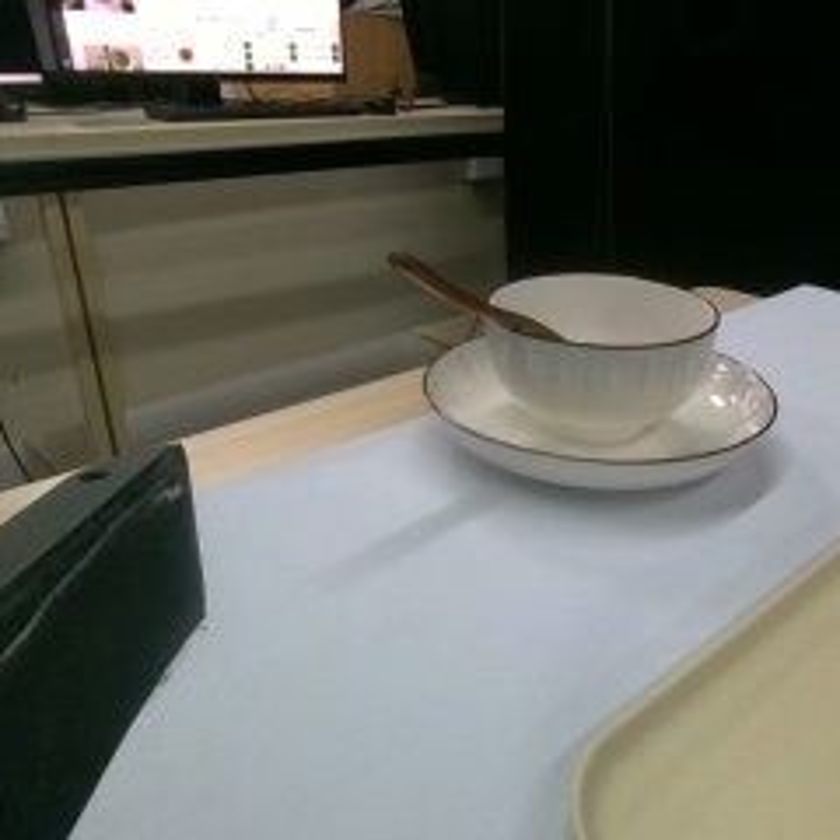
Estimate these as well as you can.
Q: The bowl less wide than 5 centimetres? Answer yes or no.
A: No.
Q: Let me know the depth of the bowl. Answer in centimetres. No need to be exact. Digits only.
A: 34
